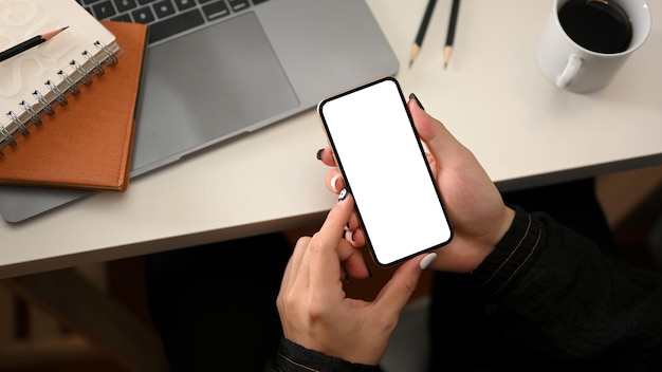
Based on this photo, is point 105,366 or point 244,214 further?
point 105,366

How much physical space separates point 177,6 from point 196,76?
9 centimetres

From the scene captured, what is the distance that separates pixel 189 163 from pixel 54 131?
0.44 feet

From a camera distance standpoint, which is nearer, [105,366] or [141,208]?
[141,208]

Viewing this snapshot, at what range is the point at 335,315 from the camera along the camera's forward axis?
555 millimetres

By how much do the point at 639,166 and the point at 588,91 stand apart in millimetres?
95

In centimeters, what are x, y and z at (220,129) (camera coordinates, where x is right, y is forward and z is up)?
(-11, 63, 6)

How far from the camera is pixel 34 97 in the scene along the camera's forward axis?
600mm

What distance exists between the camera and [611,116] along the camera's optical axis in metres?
0.66

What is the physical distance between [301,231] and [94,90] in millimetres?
602

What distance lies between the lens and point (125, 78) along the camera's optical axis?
639 mm

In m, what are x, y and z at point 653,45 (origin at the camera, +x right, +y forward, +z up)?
(0.36, 0.69, 0.15)

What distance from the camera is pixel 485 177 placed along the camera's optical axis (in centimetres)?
59

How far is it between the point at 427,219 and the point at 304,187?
0.13 metres

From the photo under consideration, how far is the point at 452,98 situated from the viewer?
0.66 metres

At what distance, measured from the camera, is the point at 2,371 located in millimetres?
1099

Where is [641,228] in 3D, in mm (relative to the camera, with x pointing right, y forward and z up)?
(561, 1135, -77)

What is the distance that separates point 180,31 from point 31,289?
1.23ft

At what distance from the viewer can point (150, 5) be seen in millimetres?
675

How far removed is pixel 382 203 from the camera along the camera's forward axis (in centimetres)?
58

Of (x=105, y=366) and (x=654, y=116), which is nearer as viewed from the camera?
(x=654, y=116)
